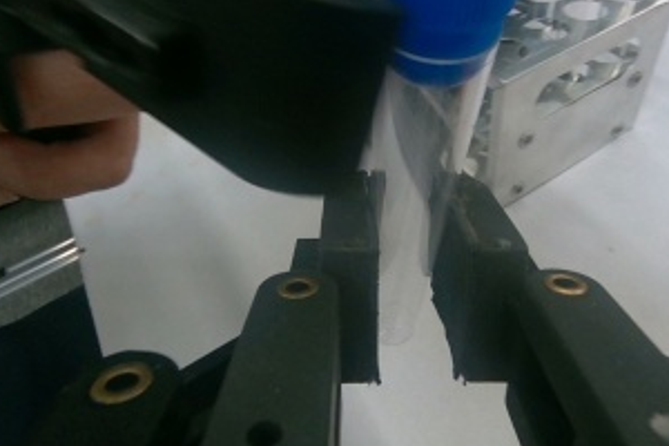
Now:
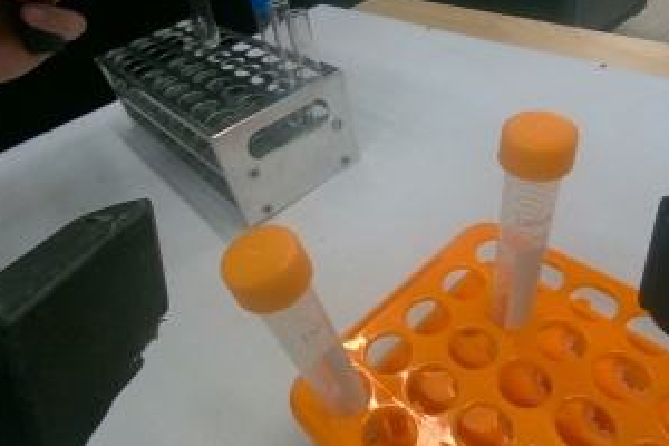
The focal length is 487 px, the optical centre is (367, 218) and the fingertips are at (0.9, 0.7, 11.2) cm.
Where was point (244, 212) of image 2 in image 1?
[494, 193]
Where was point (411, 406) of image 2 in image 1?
out of view
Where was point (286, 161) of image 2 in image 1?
[564, 126]
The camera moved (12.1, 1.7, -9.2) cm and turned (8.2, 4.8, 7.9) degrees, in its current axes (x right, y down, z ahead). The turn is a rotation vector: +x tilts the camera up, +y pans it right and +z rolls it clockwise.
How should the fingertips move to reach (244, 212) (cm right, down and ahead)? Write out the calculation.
In image 1: (494, 193)
Lens distortion: small
With the camera's turn undone = (494, 193) rotated by (-8.2, -4.8, -7.9) degrees = (452, 248)
Disparity in x = 452 - 244 = 208 px
Pixels from centre = 452 - 367 = 85 px
Depth = (focal length * move right - pixels from centre * move ahead) / disparity = (487 * 12.1 - 85 * (-9.2)) / 208 = (5892.7 - (-782)) / 208 = 6674.7 / 208 = 32.1 cm
Right of the camera = (x - centre x) * depth / focal length = (244 - 367) * 32.1 / 487 = -8.1 cm
Down from the camera = (y - centre y) * depth / focal length = (212 - 218) * 32.1 / 487 = -0.4 cm
From the fingertips = (right, down, depth) - fingertips = (-8.1, -0.4, 32.1) - (0.9, 0.7, 11.2) = (-9.0, -1.1, 20.9) cm
Is that point where the fingertips would close? no
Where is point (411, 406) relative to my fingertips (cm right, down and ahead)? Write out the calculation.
In image 1: out of view, so can't triangulate
Depth ~ 16.9 cm
Right of the camera = (x - centre x) * depth / focal length = (411 - 367) * 16.9 / 487 = 1.5 cm
Down from the camera = (y - centre y) * depth / focal length = (406 - 218) * 16.9 / 487 = 6.5 cm
From the fingertips = (right, down, depth) - fingertips = (1.5, 6.5, 16.9) - (0.9, 0.7, 11.2) = (0.6, 5.8, 5.7) cm
Is that point where the fingertips would close? no
